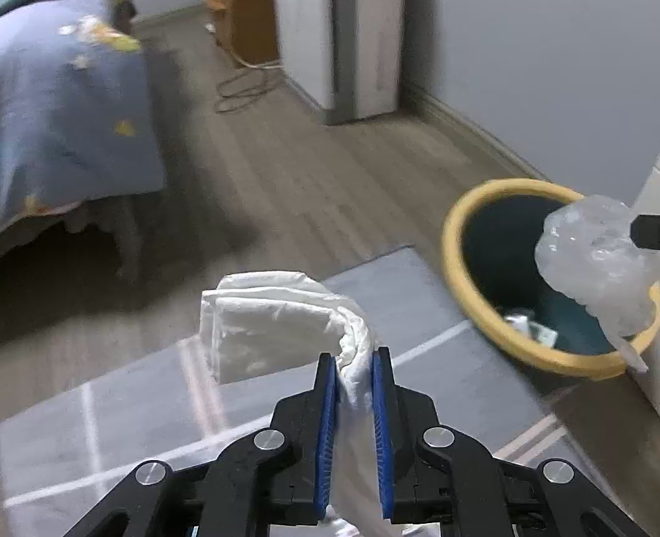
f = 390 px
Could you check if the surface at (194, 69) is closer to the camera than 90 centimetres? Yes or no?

No

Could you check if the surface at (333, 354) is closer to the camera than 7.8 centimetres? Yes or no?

No

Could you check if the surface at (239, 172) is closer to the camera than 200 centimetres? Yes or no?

Yes

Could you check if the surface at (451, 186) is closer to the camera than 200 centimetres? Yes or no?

Yes

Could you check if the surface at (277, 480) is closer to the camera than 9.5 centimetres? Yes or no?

Yes

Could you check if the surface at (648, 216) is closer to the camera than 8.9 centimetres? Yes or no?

No

